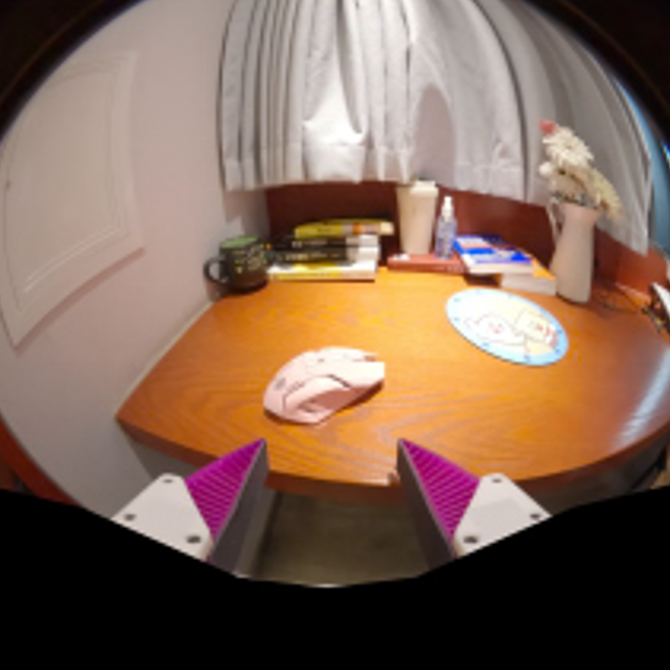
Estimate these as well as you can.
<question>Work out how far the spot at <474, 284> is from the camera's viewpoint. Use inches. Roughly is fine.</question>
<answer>Its depth is about 19 in.</answer>
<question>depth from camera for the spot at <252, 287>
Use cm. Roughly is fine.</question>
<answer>About 50 cm from the camera.</answer>
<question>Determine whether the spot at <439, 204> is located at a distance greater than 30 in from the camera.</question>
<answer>no</answer>
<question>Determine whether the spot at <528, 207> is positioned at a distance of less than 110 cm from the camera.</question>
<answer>yes</answer>
